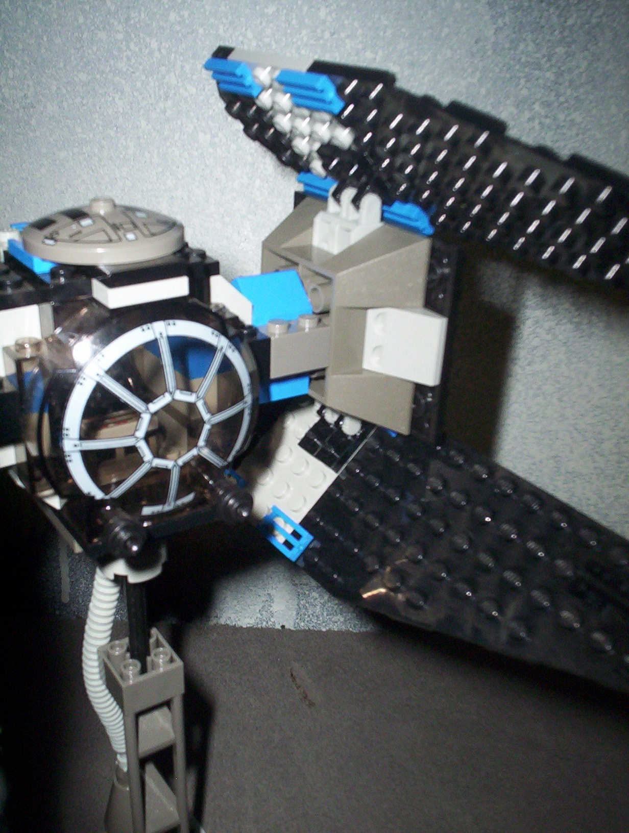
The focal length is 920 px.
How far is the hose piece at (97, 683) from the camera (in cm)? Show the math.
Endpoints: (112, 579), (118, 764)
Physical span ≈ 5.0 cm
Span in the image = √((118 − 112)² + (764 − 579)²) = 185 px
Depth = focal length × physical span / span in the image = 920 × 5.0 / 185 = 24.9 cm
